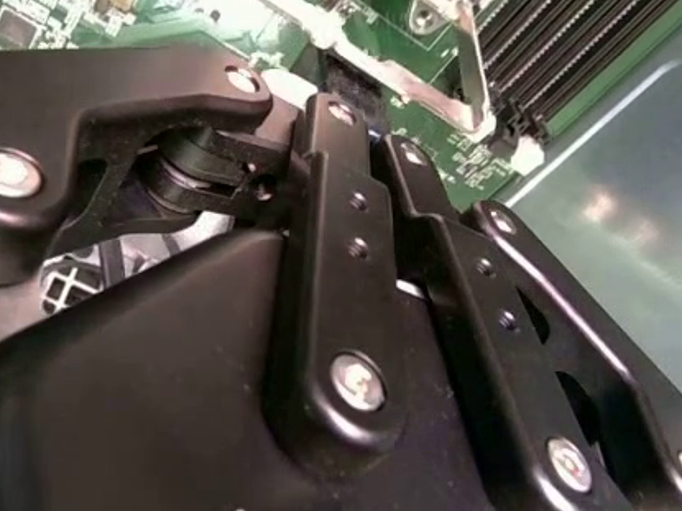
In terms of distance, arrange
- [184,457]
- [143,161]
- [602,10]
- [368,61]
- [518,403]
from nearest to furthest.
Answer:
[184,457]
[518,403]
[143,161]
[368,61]
[602,10]

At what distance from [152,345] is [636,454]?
0.073 metres

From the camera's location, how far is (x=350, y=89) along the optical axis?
0.149 m

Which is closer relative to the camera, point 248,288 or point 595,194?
point 248,288

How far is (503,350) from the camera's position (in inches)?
3.51

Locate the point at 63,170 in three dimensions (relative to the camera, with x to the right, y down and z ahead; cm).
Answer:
(-3.3, -1.0, 7.5)

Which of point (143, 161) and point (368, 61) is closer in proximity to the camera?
point (143, 161)

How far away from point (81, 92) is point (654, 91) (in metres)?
0.169

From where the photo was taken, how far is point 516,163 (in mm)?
205

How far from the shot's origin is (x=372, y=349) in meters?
0.076

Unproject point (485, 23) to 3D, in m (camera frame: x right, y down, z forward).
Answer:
(0.042, -0.068, 0.191)

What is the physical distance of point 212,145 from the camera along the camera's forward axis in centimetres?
11.2

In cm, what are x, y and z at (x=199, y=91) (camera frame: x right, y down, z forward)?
(-2.3, -2.7, 10.5)

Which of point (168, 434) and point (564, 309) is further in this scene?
point (564, 309)

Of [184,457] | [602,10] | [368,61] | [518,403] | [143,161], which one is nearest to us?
[184,457]

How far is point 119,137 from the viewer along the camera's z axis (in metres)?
0.093

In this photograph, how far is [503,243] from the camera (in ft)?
0.411

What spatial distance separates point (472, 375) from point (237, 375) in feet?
0.108

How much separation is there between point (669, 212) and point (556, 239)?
0.037m

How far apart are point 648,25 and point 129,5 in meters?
0.151

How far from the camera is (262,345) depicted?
77mm

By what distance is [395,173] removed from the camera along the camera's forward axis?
12.7 cm
